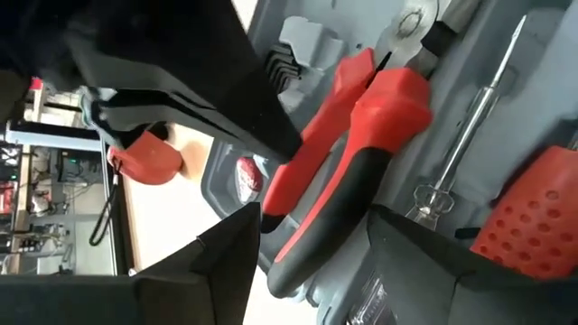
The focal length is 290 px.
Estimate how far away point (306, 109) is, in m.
0.152
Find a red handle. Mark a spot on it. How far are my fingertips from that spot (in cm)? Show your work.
Where the fingertips would meet: pixel (318, 216), depth ≈ 11.0 cm
Red handle: pixel (392, 114), depth ≈ 9.3 cm
Ahead = object depth - fingertip depth = 9.3 - 11.0 = -1.7 cm
Right of the fingertips ≈ 2.2 cm
Down from the fingertips ≈ -3.5 cm
Distance = √(ahead² + right² + down²) = √((-1.7)² + 2.2² + (-3.5)²) = 4.5 cm
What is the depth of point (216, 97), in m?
0.095
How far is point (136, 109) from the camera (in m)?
0.116
